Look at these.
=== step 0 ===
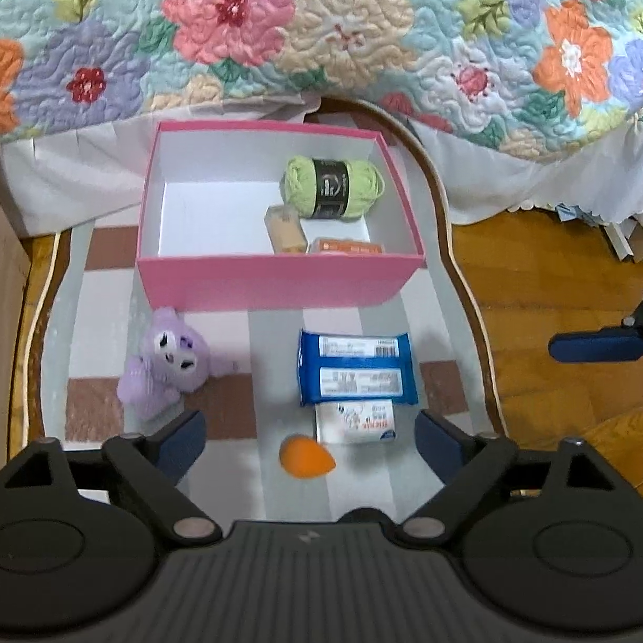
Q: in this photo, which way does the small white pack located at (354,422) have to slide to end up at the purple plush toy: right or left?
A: left
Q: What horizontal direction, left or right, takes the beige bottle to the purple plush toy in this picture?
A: left
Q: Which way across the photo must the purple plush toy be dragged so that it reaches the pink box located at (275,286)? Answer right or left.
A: right
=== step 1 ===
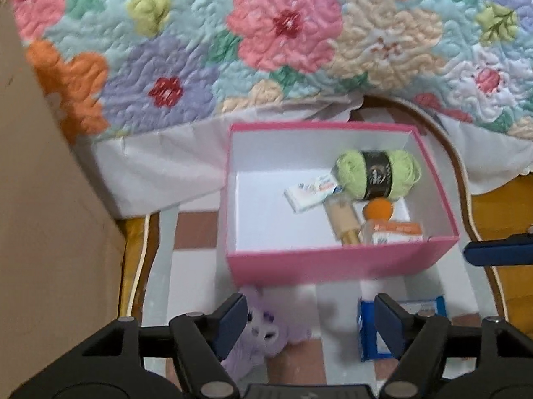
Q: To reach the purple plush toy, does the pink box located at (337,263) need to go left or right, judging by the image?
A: left
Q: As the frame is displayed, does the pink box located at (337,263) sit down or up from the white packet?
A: down
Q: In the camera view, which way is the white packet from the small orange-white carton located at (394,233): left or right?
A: left
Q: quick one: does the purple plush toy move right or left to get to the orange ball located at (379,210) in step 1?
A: right
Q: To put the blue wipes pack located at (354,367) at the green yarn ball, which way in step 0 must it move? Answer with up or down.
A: up
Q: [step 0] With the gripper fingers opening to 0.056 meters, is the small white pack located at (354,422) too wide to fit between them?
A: no
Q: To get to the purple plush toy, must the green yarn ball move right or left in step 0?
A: left
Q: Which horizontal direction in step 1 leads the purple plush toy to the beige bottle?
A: right
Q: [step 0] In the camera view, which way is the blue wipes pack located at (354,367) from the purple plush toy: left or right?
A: right
